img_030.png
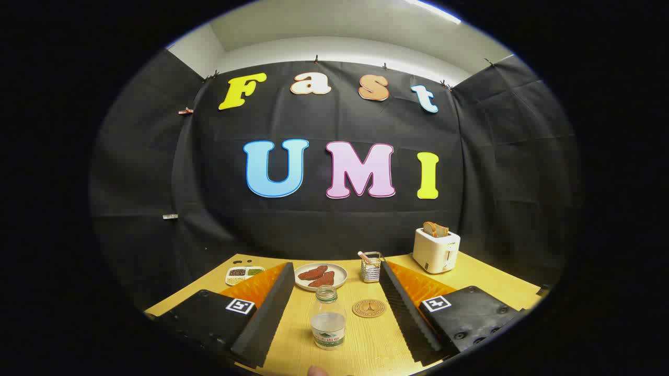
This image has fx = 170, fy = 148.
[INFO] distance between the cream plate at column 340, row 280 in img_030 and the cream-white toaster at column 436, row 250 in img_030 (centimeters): 36
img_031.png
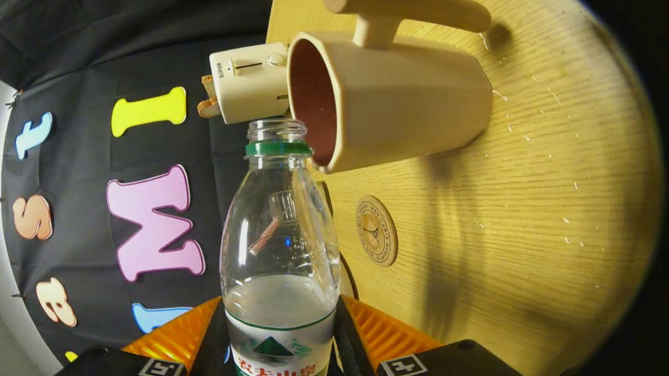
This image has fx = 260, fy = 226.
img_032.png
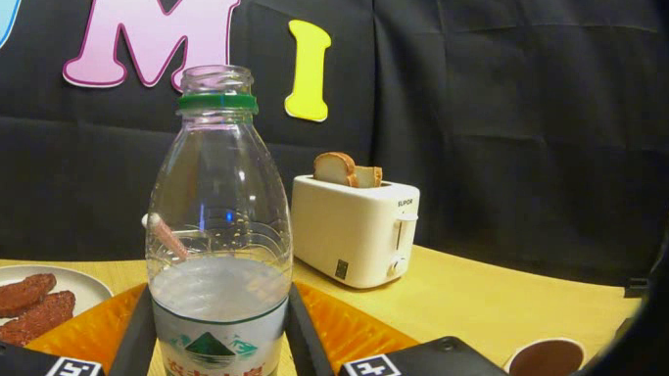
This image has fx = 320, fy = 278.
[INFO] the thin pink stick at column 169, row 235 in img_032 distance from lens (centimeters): 10
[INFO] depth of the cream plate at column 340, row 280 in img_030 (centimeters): 53
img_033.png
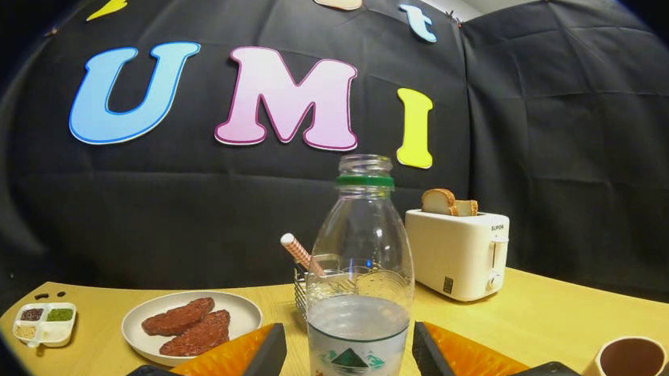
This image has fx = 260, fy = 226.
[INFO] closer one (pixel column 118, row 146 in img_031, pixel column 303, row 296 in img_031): pixel column 303, row 296 in img_031
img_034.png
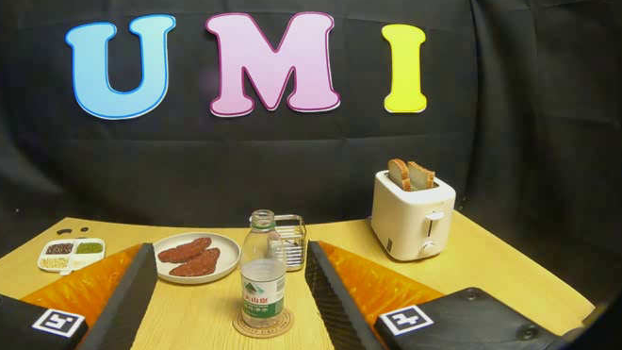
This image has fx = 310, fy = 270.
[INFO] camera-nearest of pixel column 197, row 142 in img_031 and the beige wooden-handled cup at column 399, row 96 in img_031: beige wooden-handled cup at column 399, row 96 in img_031
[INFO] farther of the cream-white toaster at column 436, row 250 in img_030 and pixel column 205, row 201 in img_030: pixel column 205, row 201 in img_030
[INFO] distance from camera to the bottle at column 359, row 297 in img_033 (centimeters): 12
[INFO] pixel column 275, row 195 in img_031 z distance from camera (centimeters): 11
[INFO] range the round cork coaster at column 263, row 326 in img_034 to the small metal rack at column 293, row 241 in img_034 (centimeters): 21
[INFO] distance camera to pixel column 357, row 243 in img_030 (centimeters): 79
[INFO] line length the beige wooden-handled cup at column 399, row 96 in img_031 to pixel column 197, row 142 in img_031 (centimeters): 72
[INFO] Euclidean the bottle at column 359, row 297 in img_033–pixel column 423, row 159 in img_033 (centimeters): 75
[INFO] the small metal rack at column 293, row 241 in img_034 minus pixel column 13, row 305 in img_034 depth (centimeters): 53
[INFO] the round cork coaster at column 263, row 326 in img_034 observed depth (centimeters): 41
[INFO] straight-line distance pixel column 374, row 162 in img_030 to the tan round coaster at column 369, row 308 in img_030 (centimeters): 70
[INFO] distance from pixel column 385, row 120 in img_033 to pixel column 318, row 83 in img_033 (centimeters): 23
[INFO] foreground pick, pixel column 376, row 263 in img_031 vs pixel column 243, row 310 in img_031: pixel column 243, row 310 in img_031
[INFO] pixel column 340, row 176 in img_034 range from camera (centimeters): 87
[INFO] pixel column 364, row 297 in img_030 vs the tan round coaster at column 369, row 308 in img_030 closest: tan round coaster at column 369, row 308 in img_030
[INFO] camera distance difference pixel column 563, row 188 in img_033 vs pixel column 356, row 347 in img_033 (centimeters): 57
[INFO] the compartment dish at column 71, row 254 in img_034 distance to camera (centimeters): 52
